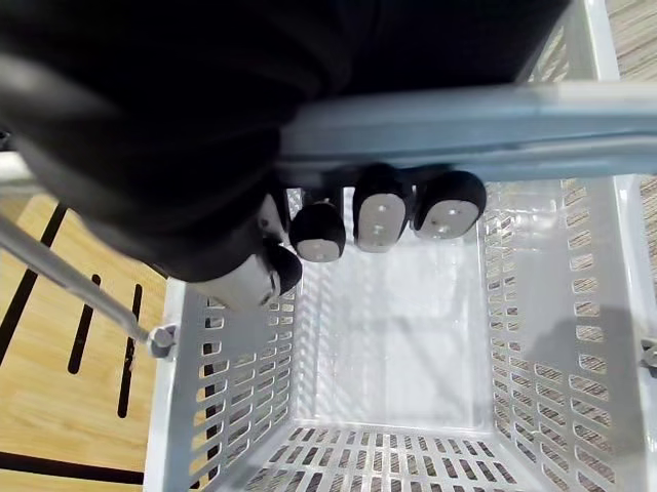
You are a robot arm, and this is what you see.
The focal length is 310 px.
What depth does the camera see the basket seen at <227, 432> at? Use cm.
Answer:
22.4 cm
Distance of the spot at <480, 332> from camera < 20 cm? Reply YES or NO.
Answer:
NO
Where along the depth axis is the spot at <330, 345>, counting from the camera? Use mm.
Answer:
348 mm
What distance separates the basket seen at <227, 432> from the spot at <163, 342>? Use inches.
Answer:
3.9 in
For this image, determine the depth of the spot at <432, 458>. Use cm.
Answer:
26.4 cm
